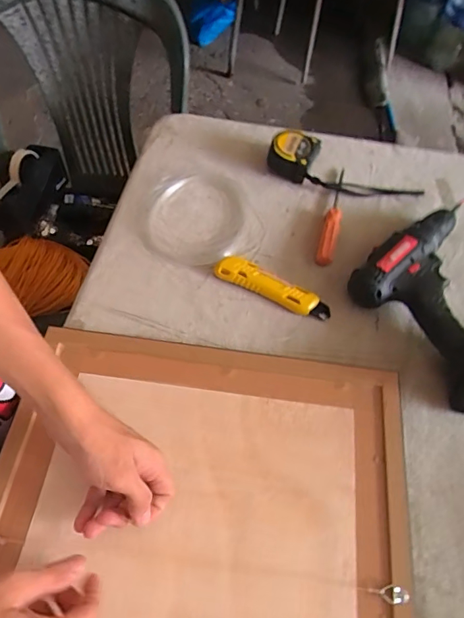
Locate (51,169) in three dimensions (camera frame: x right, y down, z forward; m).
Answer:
(-0.426, -0.329, 1.071)

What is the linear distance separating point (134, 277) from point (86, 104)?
64.2cm

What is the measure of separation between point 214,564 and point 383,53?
2369mm

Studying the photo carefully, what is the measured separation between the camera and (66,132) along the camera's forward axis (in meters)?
1.06

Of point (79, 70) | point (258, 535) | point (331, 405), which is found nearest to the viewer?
point (258, 535)

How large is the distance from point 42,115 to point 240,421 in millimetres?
2011

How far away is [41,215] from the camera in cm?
105.1

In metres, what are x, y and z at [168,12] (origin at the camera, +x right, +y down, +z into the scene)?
(-0.110, -0.513, 0.784)

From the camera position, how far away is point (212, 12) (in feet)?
7.39

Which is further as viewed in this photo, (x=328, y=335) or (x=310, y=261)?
(x=310, y=261)

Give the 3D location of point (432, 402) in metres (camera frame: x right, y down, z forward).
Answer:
(0.216, 0.101, 0.489)

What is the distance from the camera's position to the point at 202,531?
39.9cm

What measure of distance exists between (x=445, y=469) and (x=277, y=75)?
82.59 inches

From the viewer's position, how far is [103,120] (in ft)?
3.38

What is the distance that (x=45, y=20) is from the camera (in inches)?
33.93

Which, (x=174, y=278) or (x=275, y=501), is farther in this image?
(x=174, y=278)

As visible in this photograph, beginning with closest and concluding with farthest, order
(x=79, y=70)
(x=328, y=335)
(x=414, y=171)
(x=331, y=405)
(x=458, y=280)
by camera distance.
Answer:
(x=331, y=405)
(x=328, y=335)
(x=458, y=280)
(x=414, y=171)
(x=79, y=70)

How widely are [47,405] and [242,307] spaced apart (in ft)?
0.87

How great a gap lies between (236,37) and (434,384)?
2.20 metres

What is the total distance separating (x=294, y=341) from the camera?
0.52m

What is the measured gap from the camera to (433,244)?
54.9 cm

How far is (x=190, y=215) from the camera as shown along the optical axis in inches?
24.63

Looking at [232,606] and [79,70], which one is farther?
[79,70]
